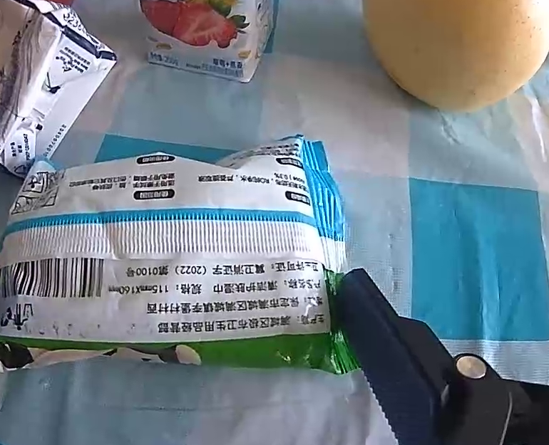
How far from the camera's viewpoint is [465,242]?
141mm

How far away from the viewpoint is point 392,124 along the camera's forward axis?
164 mm

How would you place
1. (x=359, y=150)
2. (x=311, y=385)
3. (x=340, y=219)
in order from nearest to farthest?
(x=311, y=385), (x=340, y=219), (x=359, y=150)

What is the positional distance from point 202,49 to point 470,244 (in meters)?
0.122

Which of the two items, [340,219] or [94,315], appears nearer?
[94,315]

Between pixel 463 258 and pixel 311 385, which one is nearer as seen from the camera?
pixel 311 385

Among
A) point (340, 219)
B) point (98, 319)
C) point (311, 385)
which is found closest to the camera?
point (98, 319)

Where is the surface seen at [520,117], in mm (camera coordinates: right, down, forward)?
(115, -41, 174)

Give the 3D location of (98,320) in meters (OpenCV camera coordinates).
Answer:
(-0.040, 0.024, 0.095)

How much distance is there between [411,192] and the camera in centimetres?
14.9

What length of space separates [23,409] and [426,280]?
0.409 feet

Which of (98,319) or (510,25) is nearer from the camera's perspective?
(98,319)

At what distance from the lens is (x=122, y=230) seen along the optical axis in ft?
0.339

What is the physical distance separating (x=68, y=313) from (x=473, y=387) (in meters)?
0.089

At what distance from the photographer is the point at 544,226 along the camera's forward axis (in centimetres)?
14.6

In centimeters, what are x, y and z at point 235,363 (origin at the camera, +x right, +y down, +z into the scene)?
(-0.8, 3.5, 10.4)

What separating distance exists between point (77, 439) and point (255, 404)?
0.160 feet

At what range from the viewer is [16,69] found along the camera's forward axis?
104 millimetres

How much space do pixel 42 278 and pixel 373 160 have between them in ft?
0.376

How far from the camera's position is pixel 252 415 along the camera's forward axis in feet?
0.361

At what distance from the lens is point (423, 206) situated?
14.7 cm

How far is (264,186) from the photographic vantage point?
0.386 feet

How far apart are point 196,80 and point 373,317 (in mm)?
119
